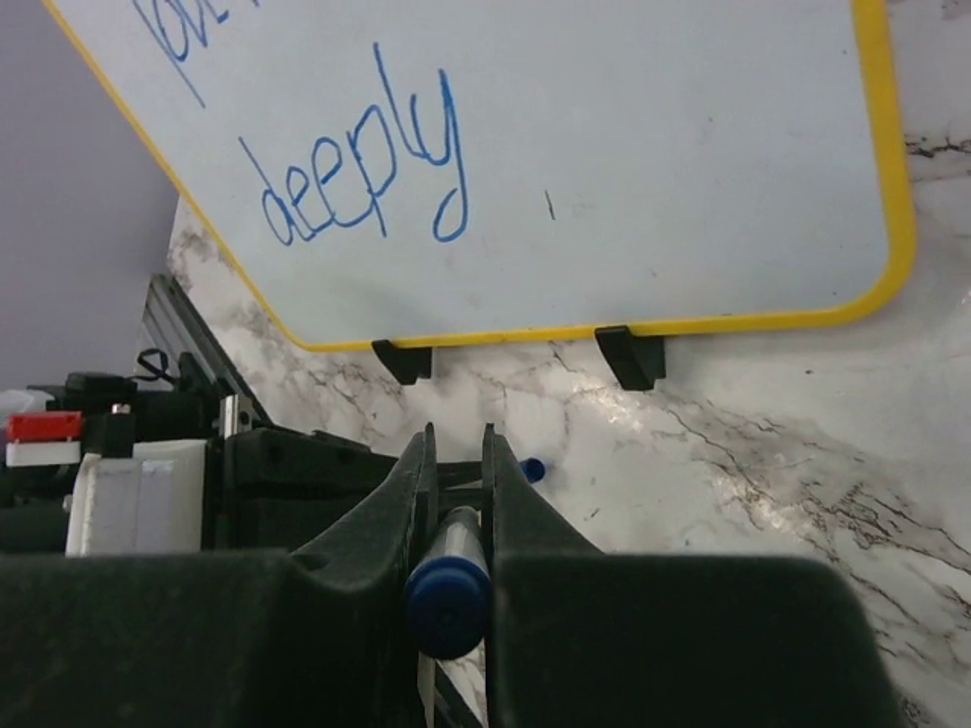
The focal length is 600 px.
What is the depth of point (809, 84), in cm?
14.3
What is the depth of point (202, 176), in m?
0.328
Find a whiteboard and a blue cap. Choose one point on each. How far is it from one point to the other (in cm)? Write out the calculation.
Whiteboard: pixel (419, 173), depth ~ 23.5 cm
Blue cap: pixel (446, 592), depth ~ 6.6 cm
Difference across the image ~ 10.4 cm
Depth difference = 23.5 - 6.6 = 16.9 cm
Distance = sqrt(difference across the image**2 + depth difference**2) = sqrt(10.4**2 + 16.9**2) = 19.8 cm
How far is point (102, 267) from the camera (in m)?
0.750
